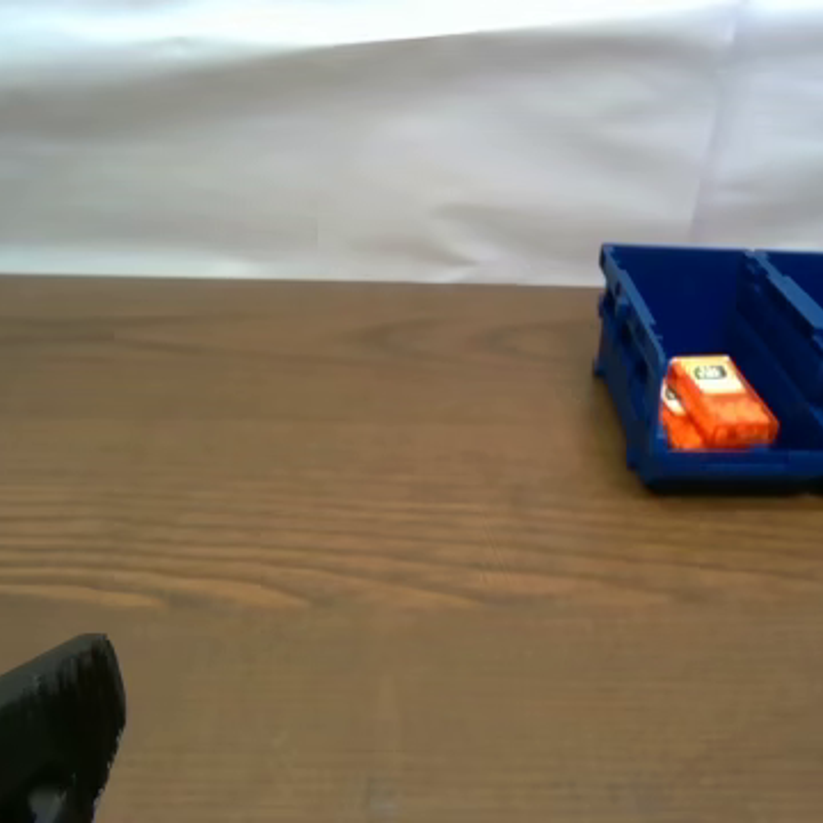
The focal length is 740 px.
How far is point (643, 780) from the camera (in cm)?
25.6
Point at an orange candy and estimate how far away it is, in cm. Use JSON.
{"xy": [737, 424], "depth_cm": 37.4}
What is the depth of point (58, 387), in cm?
45.8
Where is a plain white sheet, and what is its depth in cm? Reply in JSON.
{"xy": [218, 138], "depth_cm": 55.0}
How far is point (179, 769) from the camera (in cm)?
25.3
